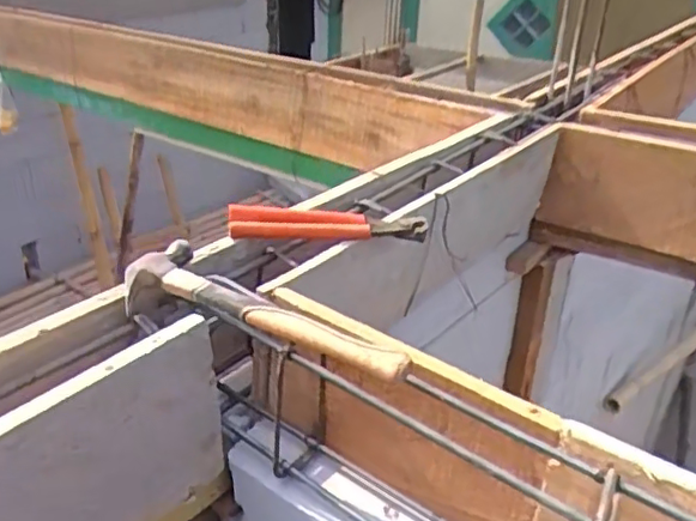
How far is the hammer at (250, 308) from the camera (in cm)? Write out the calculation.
Opposite edges: (124, 286), (409, 358)
Real size parallel to the image plane: about 26.5 cm
Apparent size = sqrt((409 - 124)^2 + (358 - 286)^2) = 294 px
Focal length: about 690 px
Distance = focal length * real size / apparent size = 690 * 26.5 / 294 = 62.2 cm
